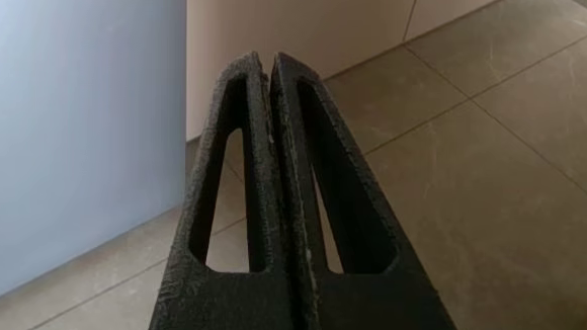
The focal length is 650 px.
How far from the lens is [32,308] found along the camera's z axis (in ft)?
3.75

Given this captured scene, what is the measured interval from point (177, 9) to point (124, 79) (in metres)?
0.13

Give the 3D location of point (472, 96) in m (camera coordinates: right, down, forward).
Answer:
(0.411, -0.164, 1.594)

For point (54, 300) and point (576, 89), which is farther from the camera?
point (576, 89)

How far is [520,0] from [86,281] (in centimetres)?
136.1

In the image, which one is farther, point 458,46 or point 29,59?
point 458,46

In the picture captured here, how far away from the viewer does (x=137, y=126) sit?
1.03m

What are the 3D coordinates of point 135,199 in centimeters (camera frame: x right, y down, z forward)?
(-28.5, 6.2, 116.7)

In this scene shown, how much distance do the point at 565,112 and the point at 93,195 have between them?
3.586 feet

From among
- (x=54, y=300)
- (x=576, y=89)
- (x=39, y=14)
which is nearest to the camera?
(x=39, y=14)

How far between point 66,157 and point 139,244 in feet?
1.05

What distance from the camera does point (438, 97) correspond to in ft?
5.19

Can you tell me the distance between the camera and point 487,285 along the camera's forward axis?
50.73 inches

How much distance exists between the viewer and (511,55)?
1702 mm

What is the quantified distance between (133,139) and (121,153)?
3.1cm

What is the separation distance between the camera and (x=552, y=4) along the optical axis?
1839 mm

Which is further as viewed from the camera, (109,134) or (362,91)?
(362,91)

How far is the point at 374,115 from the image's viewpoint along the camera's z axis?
4.992ft

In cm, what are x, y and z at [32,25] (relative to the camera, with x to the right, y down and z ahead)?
(-32.4, -17.2, 77.5)

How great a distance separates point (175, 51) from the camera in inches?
38.26

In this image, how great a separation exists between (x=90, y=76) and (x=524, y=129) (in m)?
1.03

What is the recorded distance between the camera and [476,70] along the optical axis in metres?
1.65

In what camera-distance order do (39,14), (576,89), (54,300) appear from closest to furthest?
(39,14), (54,300), (576,89)
